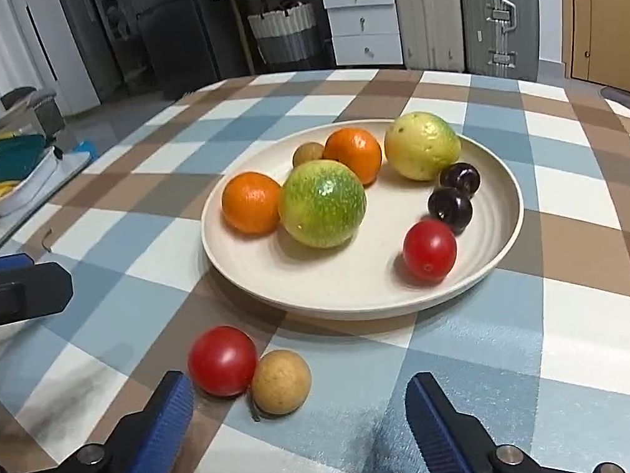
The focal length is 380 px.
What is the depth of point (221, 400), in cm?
17.2
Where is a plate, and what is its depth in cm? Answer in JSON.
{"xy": [361, 277], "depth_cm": 20.5}
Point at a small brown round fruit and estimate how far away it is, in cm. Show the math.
Pixel: (281, 382)
Edge pixels: (269, 414), (293, 352)
Size in pixels = √((293 - 269)² + (414 - 352)²) = 66 px
Real size ≈ 2.8 cm
Depth = focal length · real size / size in pixels = 380 · 2.8 / 66 = 16.1 cm
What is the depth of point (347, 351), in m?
0.18
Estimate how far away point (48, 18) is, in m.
2.08
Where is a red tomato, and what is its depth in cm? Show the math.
Pixel: (222, 359)
Edge pixels: (211, 394), (233, 327)
Size in pixels = √((233 - 211)² + (394 - 327)²) = 71 px
Real size ≈ 3.1 cm
Depth = focal length · real size / size in pixels = 380 · 3.1 / 71 = 16.6 cm
